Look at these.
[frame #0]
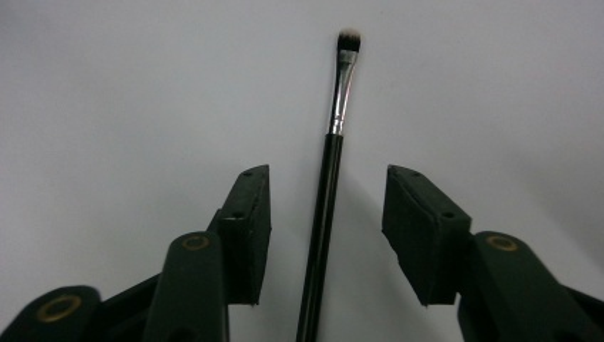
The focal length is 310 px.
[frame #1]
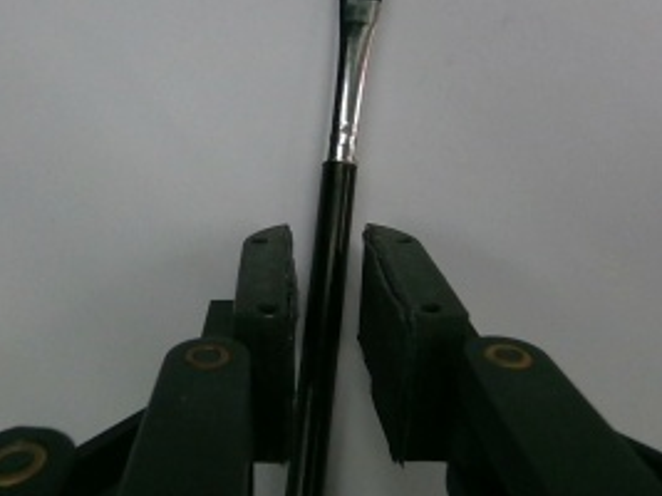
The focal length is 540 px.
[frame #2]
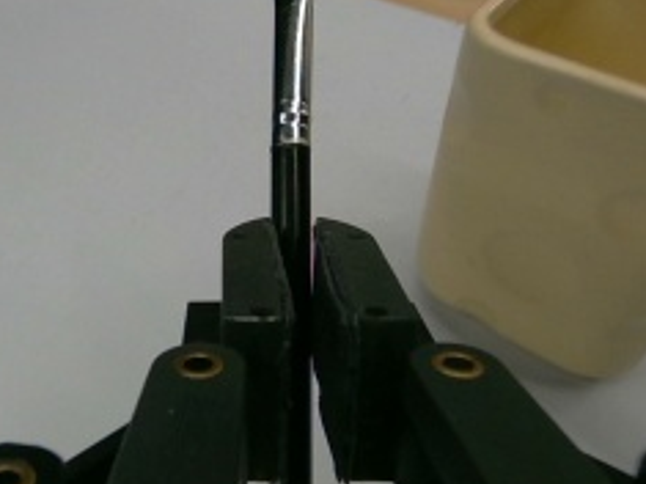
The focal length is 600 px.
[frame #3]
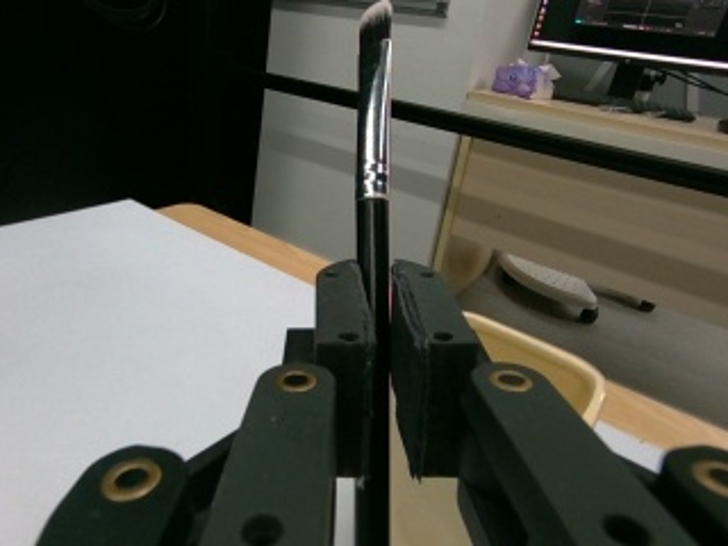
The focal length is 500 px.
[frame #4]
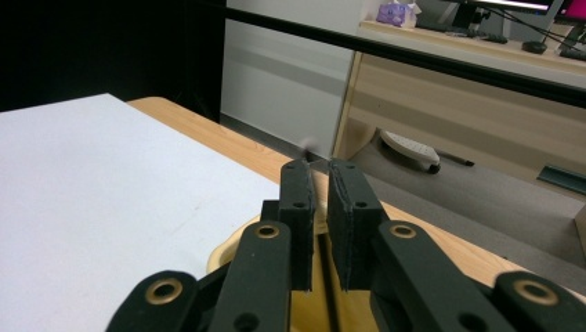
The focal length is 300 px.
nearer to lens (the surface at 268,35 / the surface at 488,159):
The surface at 488,159.
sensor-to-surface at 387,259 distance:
6.2 cm.
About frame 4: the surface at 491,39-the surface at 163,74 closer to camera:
The surface at 491,39.
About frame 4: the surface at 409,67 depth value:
118.8 cm.
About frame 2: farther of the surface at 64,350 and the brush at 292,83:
The surface at 64,350.
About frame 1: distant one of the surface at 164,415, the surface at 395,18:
The surface at 395,18.
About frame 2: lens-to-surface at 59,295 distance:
23.5 cm.
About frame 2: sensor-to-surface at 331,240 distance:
9.2 cm.
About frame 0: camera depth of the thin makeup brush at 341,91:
13.4 cm.
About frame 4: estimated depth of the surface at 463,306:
4.6 cm.
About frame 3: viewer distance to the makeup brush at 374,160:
9.2 cm.
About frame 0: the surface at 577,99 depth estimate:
14.1 cm.
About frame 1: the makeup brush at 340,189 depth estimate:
10.2 cm.
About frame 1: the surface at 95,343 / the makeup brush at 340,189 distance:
5.9 cm.
